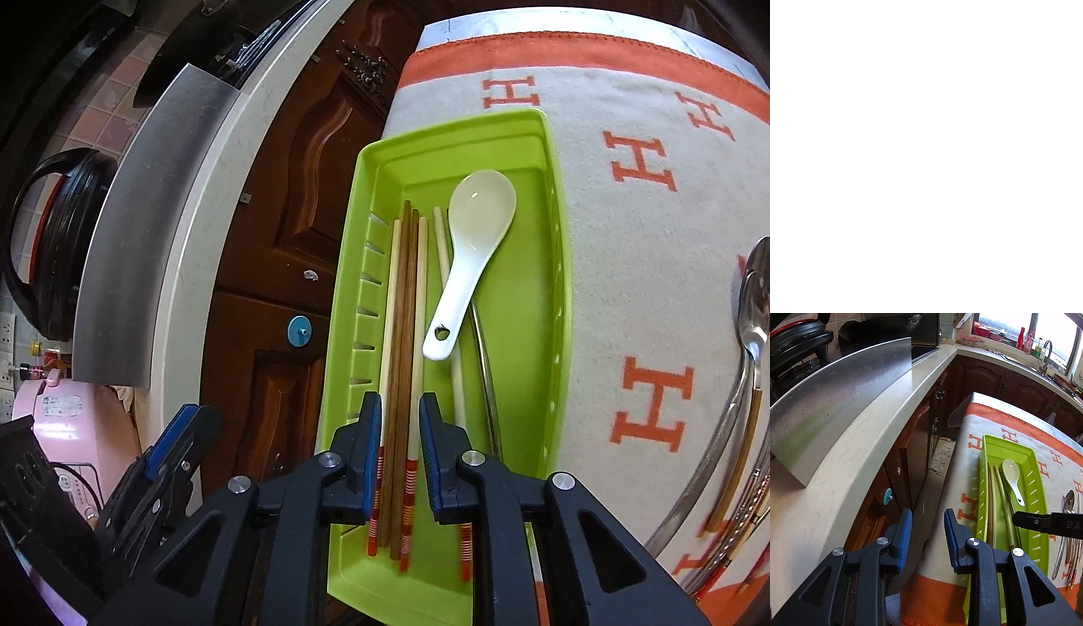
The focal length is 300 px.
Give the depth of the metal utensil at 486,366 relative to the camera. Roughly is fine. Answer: approximately 6 in
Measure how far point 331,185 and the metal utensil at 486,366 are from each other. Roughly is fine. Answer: approximately 13 in
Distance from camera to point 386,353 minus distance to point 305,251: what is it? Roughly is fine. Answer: approximately -6 in
